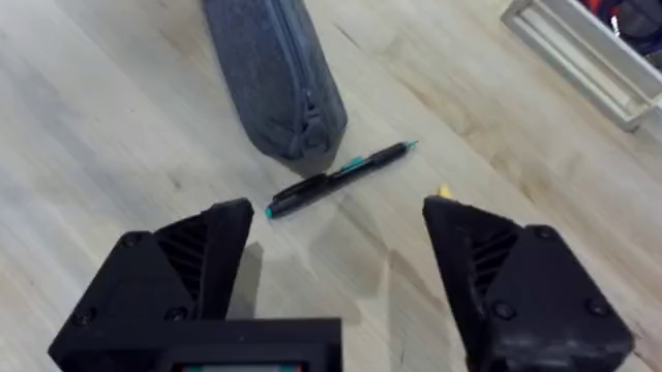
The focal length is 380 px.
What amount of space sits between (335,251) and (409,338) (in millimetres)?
80

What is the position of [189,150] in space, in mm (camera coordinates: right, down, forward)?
(-111, -23, 290)

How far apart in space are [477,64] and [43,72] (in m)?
0.384

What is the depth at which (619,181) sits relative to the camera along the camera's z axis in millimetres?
370

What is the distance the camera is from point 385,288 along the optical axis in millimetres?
280

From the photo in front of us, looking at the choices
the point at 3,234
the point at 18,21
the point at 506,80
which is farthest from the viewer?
the point at 506,80

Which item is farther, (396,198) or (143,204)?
(396,198)

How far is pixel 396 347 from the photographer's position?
265mm

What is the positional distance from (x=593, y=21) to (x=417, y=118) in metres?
0.225

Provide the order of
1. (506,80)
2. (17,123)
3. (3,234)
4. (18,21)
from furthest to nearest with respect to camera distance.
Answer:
(506,80) > (18,21) > (17,123) > (3,234)

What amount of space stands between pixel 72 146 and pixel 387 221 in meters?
0.239

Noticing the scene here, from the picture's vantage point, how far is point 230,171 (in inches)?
11.41

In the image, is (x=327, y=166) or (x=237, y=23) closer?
(x=237, y=23)

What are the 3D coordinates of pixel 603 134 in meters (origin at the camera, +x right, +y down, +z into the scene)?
(0.277, -0.047, 0.390)

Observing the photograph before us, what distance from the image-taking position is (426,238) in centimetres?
30.3

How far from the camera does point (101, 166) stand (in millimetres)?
271

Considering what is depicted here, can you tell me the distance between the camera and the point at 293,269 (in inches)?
10.68

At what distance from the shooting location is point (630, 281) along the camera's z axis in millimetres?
328

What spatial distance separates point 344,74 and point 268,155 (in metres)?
0.110

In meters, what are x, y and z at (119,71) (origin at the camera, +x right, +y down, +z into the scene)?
(-0.172, -0.087, 0.302)

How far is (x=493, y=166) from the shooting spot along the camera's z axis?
0.344 m

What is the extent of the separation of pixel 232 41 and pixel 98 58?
0.385ft

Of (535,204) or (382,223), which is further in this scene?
(535,204)
